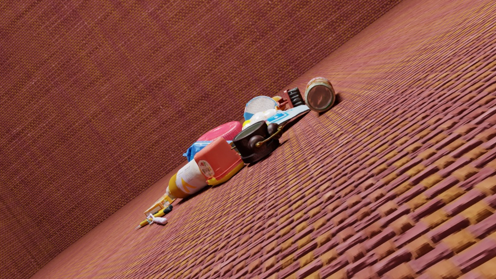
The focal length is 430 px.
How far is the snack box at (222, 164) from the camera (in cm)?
90.4
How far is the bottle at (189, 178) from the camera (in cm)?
102.2
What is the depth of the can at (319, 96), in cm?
87.1
